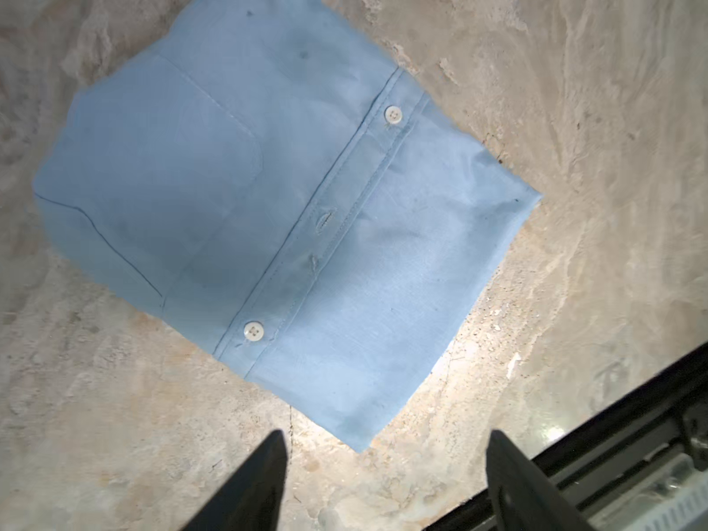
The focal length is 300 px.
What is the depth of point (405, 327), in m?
0.208
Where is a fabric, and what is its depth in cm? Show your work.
Location: (234, 190)
Edge pixels: (184, 336), (378, 48)
Size in pixels = √((378 − 184)² + (336 − 48)²) = 347 px
True size ≈ 21.4 cm
Depth = focal length × true size ÷ size in pixels = 300 × 21.4 ÷ 347 = 18.5 cm
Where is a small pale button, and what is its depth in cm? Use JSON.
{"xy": [255, 330], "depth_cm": 18.3}
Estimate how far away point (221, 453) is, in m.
0.218
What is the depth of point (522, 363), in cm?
26.8
